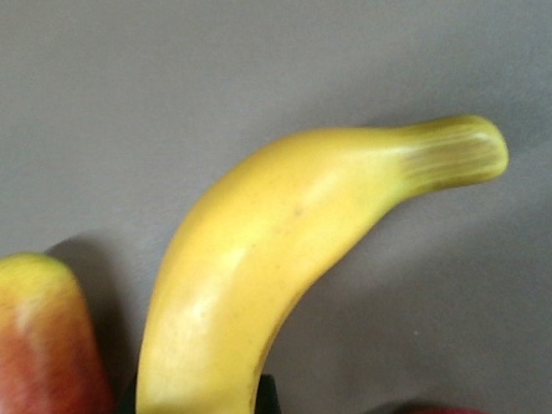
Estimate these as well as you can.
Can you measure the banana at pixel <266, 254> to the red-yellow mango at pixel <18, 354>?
About 99 mm.

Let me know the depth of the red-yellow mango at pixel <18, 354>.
About 150 mm.

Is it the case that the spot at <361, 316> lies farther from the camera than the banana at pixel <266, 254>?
Yes.

